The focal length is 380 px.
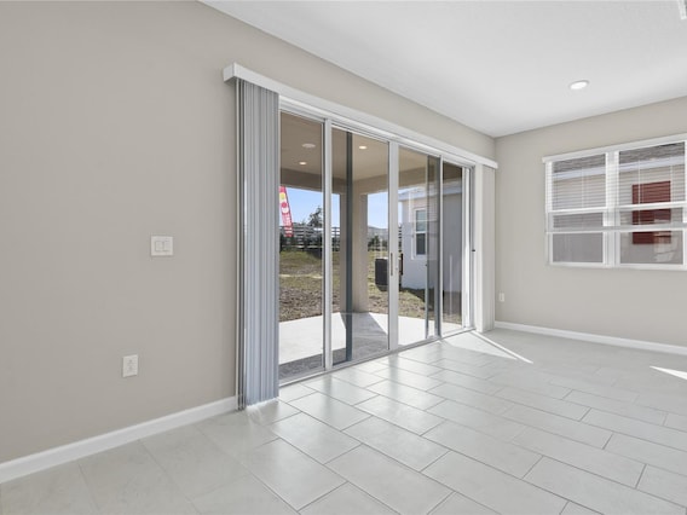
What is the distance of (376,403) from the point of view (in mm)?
2797

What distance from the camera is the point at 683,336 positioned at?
399 centimetres

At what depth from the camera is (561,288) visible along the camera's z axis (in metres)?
4.85

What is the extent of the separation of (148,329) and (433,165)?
364 centimetres

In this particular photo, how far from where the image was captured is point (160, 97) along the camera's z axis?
7.98ft

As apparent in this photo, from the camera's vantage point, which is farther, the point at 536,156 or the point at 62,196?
the point at 536,156

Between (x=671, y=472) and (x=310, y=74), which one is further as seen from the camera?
(x=310, y=74)

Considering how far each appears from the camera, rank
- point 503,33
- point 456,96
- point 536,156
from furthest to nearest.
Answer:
1. point 536,156
2. point 456,96
3. point 503,33

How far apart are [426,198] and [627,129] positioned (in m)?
2.44

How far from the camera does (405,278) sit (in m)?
4.34

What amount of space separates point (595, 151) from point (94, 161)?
5066mm

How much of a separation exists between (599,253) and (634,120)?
1.57 meters

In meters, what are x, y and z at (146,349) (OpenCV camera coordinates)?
(-1.19, 0.56, 2.40)

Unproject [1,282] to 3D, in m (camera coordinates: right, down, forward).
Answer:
(-1.66, 0.12, 1.95)

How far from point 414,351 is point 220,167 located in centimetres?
276

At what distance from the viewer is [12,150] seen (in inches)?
77.4

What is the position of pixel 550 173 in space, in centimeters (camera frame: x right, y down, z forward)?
(274, -111, 497)

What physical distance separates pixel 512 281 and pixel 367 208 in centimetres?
273

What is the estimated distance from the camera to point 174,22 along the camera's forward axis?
2.49 metres

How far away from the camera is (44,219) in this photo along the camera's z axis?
205 cm

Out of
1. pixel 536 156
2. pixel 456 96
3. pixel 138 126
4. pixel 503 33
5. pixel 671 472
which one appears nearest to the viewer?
pixel 671 472

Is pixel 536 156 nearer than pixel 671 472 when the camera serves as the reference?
No

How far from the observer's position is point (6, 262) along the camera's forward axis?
196 cm
